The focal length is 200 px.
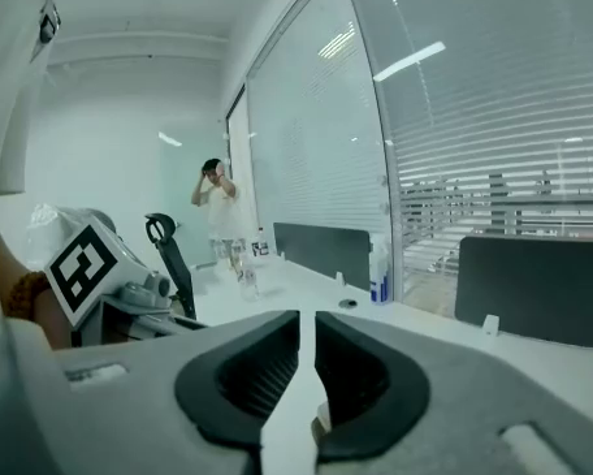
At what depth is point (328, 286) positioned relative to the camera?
0.881 m

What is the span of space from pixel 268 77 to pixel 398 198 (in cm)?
133.3

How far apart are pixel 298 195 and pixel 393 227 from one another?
0.613 metres

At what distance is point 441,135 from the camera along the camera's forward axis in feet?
1.378

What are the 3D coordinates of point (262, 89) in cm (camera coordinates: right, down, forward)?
(-29.0, -116.8, 128.7)

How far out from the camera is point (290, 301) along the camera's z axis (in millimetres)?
800

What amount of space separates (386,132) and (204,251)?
2.531 metres

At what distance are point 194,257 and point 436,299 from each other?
2.634 metres

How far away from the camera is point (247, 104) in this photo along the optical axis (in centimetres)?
153.6

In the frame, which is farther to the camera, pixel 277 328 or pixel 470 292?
pixel 470 292

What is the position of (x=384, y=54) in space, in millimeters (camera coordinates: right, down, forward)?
(303, -631, 467)

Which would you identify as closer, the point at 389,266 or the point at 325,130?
the point at 389,266

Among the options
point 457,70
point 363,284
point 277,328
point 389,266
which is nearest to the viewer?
point 277,328

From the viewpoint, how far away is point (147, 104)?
1907mm

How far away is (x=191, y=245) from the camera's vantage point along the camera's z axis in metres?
2.432

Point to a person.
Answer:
(220, 206)

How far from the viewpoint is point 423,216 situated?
20.70 inches

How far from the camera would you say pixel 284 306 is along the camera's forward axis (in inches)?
29.96
